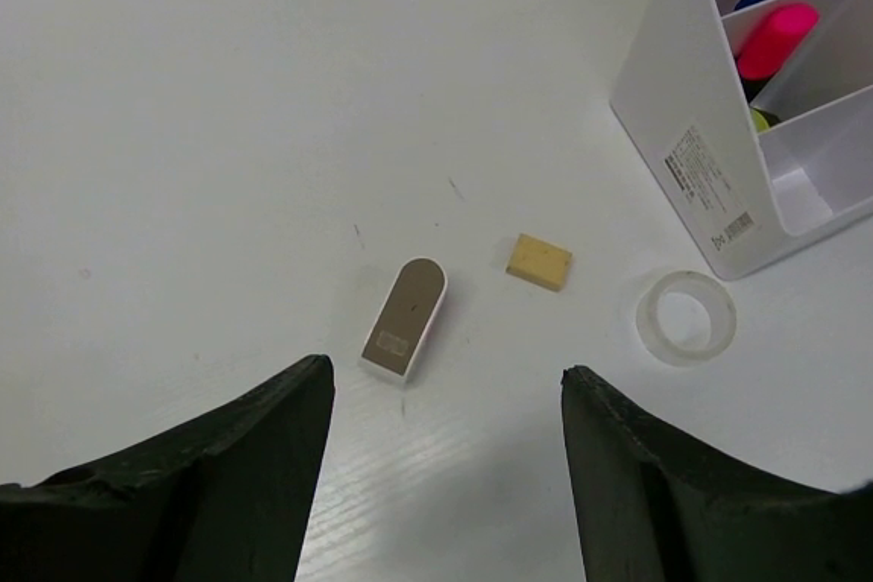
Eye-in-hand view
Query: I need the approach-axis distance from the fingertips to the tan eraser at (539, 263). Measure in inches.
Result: 6 inches.
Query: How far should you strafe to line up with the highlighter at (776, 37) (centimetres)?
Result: 15 centimetres right.
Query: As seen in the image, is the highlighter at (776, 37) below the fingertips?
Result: No.
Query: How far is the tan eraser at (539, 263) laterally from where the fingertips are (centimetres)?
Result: 4 centimetres right.
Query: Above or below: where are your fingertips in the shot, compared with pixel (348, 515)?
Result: Above.
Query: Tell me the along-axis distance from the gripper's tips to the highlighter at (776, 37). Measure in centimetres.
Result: 20 centimetres.
